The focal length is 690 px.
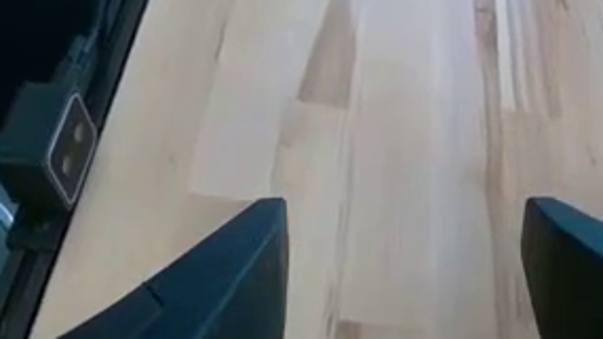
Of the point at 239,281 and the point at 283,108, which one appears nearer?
the point at 239,281

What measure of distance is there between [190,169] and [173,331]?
0.312m

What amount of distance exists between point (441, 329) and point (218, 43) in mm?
213

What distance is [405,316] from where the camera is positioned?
345 millimetres

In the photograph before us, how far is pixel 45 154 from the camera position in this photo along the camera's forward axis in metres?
0.311

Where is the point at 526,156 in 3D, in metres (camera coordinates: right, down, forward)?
(0.134, -0.007, 0.399)

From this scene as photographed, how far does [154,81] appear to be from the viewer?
1.319ft

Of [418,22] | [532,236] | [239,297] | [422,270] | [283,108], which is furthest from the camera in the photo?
[418,22]

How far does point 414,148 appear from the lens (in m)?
0.395

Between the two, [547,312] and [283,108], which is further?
[283,108]

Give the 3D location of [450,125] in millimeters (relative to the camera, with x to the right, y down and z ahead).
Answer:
(90, -27, 405)

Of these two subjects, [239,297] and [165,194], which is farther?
[165,194]

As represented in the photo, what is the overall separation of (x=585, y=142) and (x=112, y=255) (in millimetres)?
280

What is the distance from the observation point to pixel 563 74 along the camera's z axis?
1.425ft

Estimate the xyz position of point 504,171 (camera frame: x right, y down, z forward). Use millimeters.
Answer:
(119, 1, 393)

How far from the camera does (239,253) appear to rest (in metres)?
0.085

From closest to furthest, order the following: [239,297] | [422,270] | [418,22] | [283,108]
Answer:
[239,297] → [422,270] → [283,108] → [418,22]

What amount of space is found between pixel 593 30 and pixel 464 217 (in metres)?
0.186

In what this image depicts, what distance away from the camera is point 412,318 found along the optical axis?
0.345 m

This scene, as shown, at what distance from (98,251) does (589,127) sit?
0.295 m

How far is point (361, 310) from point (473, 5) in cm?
23.4

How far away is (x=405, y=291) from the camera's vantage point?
13.83 inches

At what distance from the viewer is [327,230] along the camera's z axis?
0.364 m
